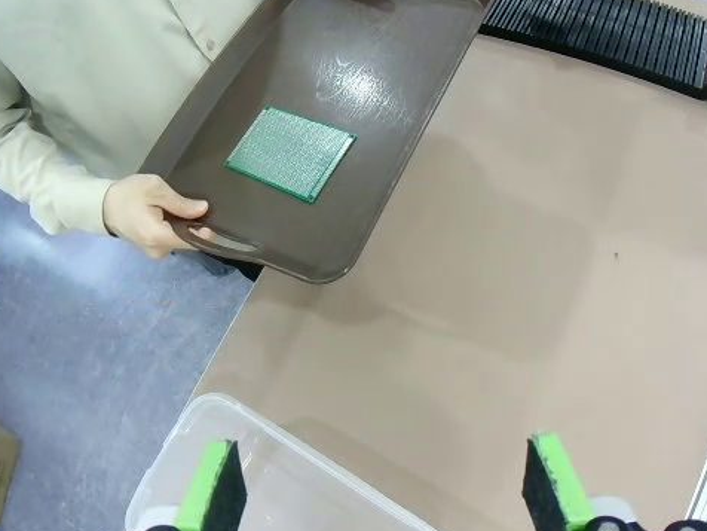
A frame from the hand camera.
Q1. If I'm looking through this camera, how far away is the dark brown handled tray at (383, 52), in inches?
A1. 21.9

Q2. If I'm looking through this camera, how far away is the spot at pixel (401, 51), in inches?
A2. 21.6

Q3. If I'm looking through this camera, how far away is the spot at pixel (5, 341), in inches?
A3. 75.1

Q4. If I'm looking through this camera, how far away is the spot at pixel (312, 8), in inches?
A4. 24.6

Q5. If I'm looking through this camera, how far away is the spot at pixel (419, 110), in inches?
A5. 20.1

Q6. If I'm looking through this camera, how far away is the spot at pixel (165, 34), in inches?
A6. 22.3

